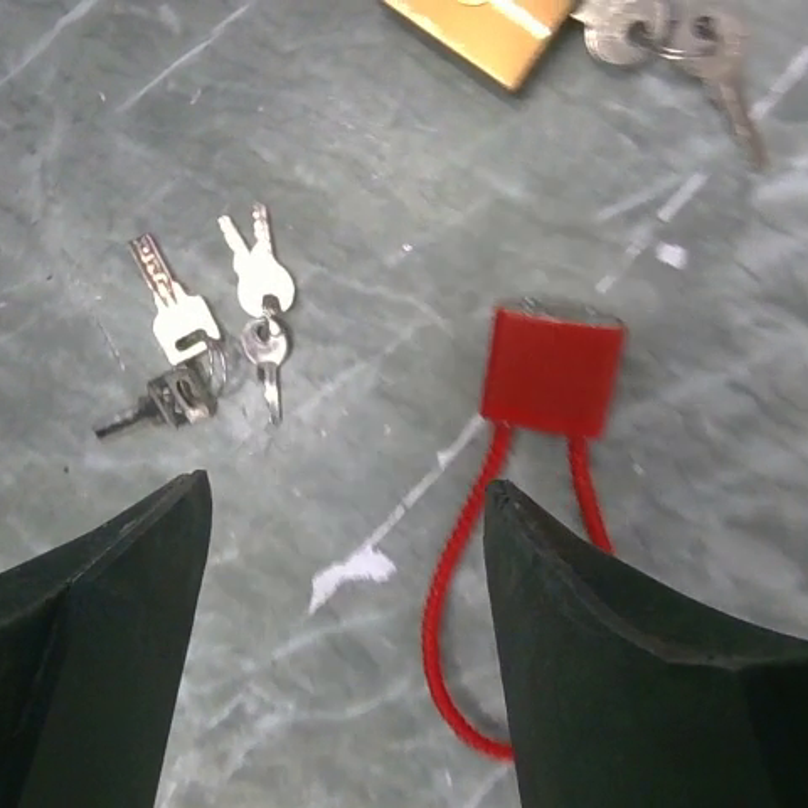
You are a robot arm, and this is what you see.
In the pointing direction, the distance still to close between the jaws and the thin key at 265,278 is 3.4 inches.
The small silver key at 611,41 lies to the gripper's right.
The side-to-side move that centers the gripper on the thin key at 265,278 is 1.0 inches left.
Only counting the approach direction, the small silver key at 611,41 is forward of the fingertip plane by 4.3 inches.
